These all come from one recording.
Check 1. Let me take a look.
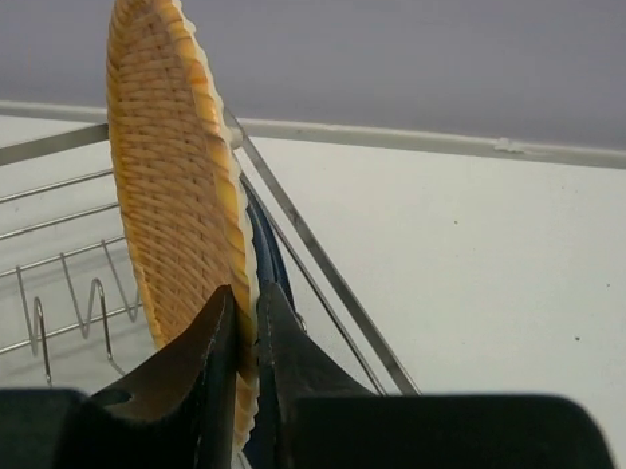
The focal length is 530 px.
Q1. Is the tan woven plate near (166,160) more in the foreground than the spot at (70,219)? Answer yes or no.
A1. Yes

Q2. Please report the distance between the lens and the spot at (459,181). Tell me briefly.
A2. Around 49.0cm.

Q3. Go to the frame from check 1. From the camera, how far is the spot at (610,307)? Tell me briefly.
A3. Maybe 41.3cm.

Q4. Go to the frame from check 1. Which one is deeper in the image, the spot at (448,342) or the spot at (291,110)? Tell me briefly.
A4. The spot at (291,110).

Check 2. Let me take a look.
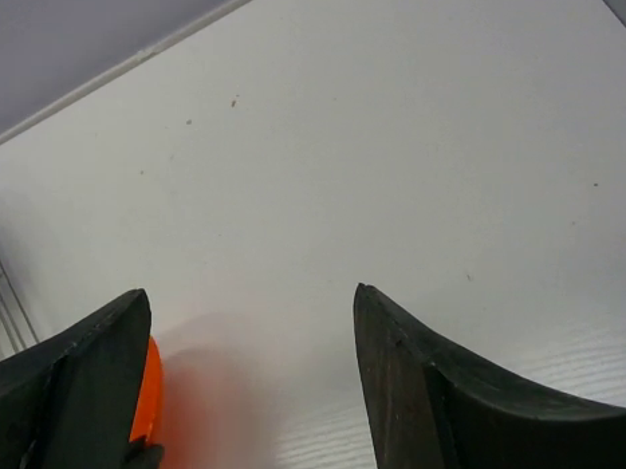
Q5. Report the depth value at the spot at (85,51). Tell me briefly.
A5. 72.4cm, roughly.

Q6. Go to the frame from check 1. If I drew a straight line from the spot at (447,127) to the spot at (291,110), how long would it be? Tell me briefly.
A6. About 15.7cm apart.

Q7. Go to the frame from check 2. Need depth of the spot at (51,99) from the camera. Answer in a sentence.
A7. It's about 78.0cm away.

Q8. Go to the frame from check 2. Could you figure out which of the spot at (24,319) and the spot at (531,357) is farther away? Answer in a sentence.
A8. The more distant is the spot at (24,319).

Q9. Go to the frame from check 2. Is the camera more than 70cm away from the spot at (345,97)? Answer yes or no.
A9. No

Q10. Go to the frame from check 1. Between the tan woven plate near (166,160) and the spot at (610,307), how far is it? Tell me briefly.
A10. approx 36.7cm

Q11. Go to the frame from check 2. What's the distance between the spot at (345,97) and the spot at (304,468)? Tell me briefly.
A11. 35.1cm or so.

